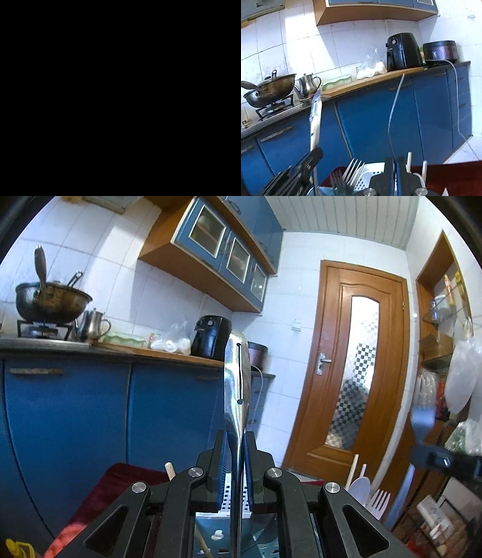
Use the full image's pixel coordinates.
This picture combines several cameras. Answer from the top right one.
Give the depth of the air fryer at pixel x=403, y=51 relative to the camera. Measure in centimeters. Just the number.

106.0

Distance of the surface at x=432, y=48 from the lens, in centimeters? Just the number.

120.3

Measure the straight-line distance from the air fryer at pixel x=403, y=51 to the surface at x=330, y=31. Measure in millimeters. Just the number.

585

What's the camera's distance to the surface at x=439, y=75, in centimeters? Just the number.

99.6

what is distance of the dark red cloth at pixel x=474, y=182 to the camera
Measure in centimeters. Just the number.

25.8

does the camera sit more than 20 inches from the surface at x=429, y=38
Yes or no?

yes

